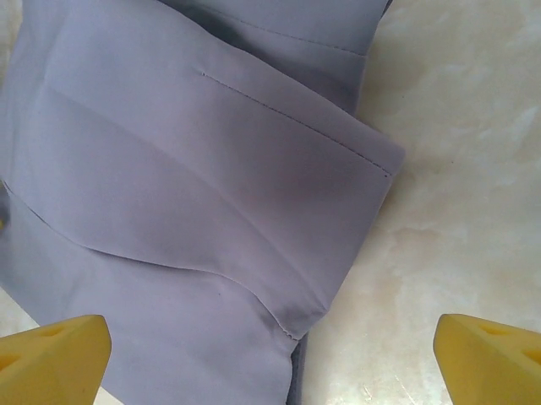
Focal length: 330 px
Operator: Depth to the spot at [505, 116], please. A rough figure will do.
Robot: Around 5 in.
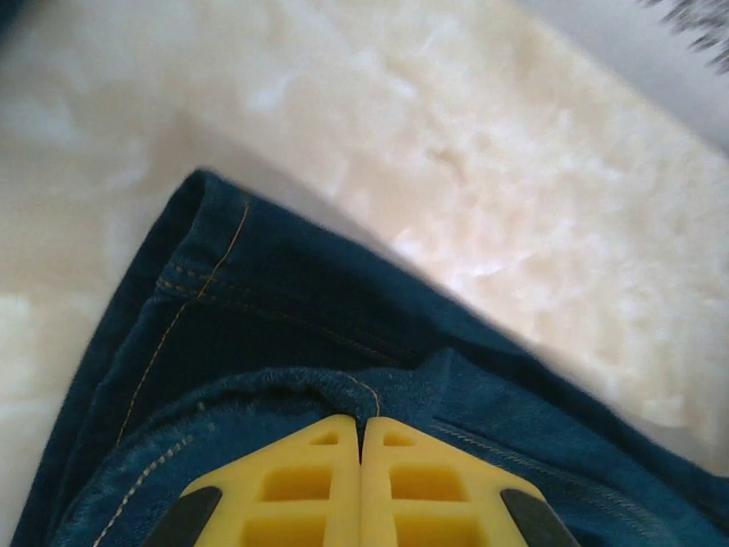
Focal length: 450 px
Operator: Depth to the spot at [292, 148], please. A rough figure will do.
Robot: Around 7 in.
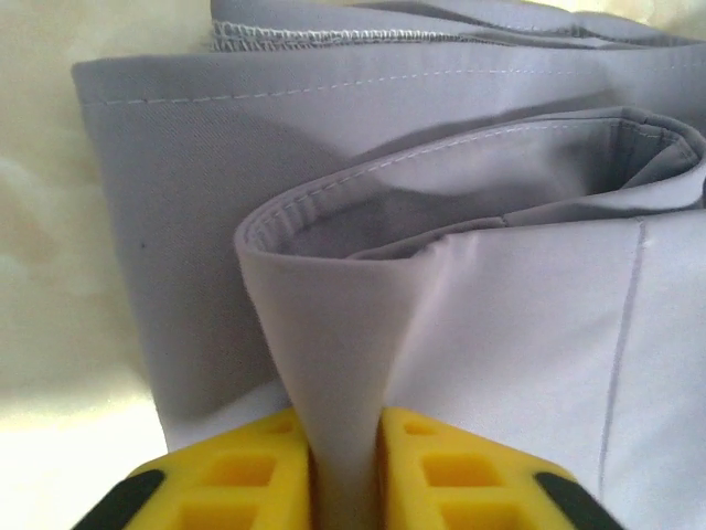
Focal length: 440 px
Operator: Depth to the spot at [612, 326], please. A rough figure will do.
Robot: Around 5 in.
